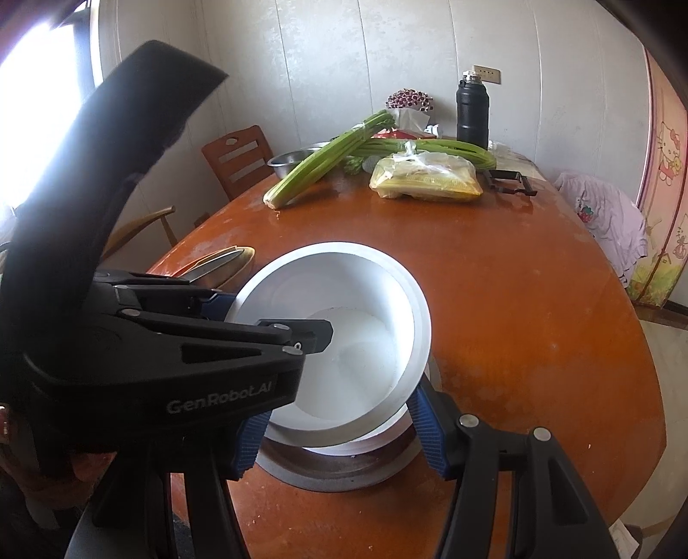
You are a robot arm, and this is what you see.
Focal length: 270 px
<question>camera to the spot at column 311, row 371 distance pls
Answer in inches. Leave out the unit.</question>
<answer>6.2</answer>
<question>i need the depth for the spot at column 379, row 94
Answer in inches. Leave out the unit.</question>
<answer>36.1</answer>
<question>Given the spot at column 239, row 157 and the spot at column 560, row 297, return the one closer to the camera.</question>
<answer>spot at column 560, row 297</answer>
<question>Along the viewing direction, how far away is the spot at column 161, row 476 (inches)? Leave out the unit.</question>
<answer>2.1</answer>
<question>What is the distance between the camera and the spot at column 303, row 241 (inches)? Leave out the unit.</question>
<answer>15.8</answer>
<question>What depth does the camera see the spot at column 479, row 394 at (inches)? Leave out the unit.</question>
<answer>7.6</answer>
